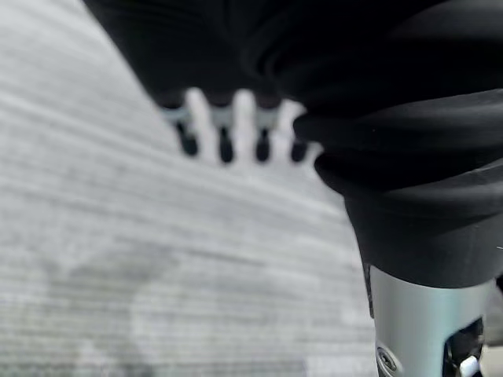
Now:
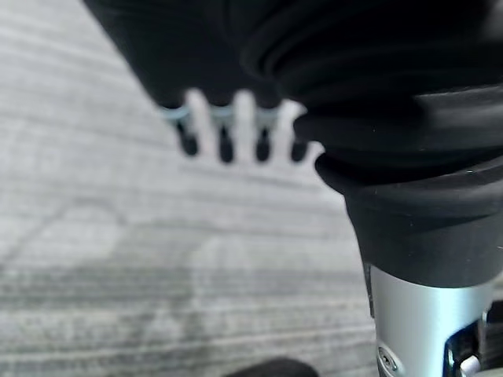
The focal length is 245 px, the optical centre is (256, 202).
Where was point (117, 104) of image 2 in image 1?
[61, 165]
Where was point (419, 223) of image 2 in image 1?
on the gripper
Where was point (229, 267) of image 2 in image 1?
[150, 362]
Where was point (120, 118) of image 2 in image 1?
[60, 180]
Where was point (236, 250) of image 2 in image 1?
[162, 340]
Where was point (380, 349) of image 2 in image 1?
on the gripper
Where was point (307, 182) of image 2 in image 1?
[252, 258]
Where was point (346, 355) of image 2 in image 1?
out of view
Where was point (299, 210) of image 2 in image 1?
[240, 289]
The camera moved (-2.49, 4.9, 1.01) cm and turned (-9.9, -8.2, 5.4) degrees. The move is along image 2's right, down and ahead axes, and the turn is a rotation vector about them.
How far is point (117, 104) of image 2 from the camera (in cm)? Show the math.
Same point in image 1: (61, 165)
Lens distortion: small
Corrected for the turn = (61, 165) rotated by (9.9, 8.2, -5.4) degrees = (103, 142)
Shift in y = 142 - 104 = 38 px
Pixels from centre = 142 - 202 = -60 px
Depth = (focal length · move down - pixels from centre · move ahead) / shift = (245 · 4.9 - (-60) · 1.01) / 38 = (1200.5 - (-60.6)) / 38 = 1261.1 / 38 = 33.2 cm
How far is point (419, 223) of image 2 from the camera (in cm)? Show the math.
Same point in image 1: it moves with the camera, so can't triangulate
Depth ≈ 7.3 cm
